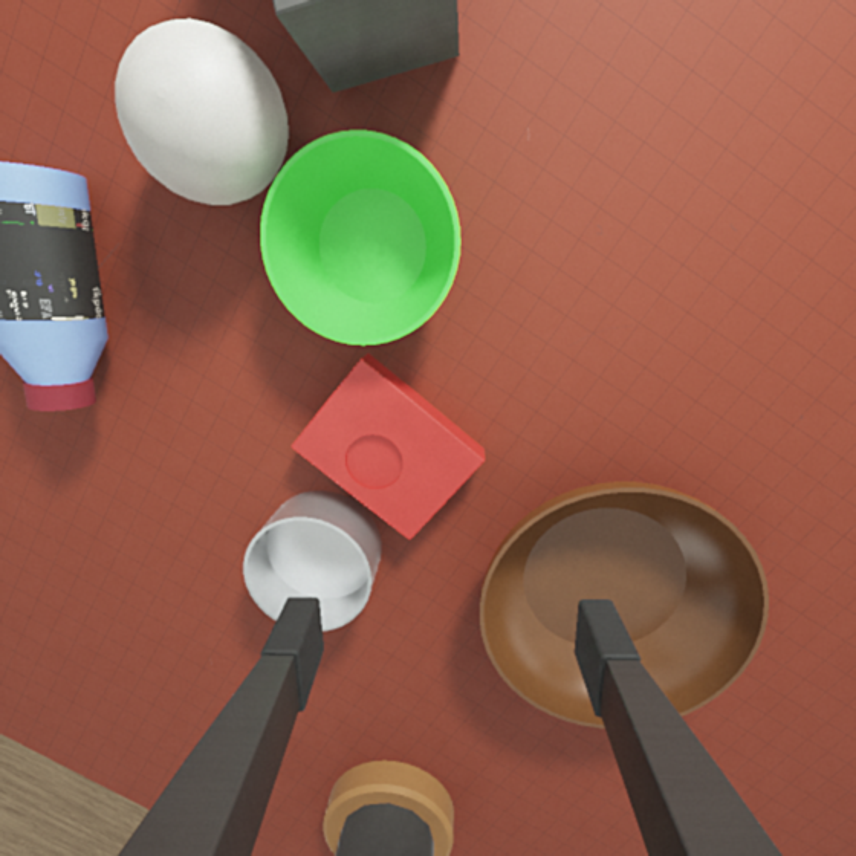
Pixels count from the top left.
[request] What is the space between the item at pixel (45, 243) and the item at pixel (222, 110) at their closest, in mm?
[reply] 40
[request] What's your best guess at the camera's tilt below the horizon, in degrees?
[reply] 73
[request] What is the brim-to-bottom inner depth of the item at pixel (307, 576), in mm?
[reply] 28
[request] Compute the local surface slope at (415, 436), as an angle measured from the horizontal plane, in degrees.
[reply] 0
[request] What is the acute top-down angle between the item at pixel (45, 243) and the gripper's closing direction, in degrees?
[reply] 87
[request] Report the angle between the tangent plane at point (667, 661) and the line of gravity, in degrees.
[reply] 48
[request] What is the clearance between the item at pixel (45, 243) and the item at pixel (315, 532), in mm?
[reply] 110
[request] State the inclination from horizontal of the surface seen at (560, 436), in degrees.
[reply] 0
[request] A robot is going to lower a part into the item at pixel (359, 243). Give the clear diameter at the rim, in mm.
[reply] 84
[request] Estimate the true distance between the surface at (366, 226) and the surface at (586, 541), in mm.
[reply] 207
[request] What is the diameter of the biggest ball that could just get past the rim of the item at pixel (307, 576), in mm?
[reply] 67
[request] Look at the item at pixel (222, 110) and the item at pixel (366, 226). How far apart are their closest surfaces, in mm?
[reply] 5
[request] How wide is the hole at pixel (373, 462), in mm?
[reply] 31
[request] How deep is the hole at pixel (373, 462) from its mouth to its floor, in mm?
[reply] 4
